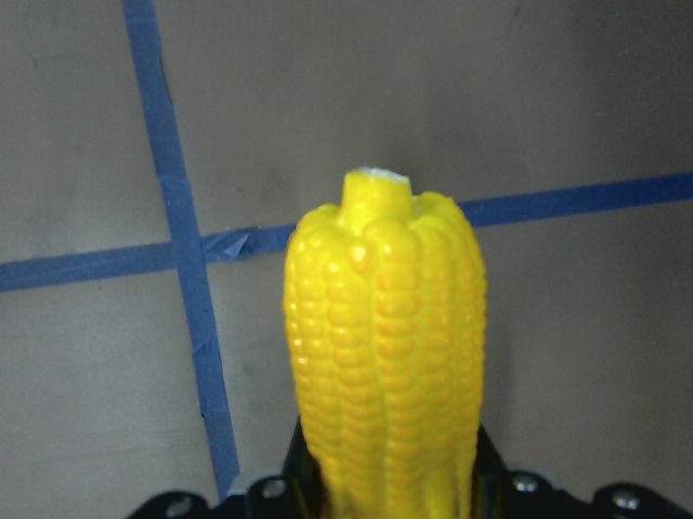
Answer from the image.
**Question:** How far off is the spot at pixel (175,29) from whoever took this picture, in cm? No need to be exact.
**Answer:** Roughly 16 cm.

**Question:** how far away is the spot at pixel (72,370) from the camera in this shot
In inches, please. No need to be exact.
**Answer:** 7 in, roughly.

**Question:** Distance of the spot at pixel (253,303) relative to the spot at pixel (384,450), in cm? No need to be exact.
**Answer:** Approximately 9 cm.

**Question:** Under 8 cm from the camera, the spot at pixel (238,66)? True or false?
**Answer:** False.

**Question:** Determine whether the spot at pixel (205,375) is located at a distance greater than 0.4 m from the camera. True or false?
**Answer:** False.

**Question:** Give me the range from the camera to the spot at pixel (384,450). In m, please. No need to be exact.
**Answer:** It's 0.11 m away.

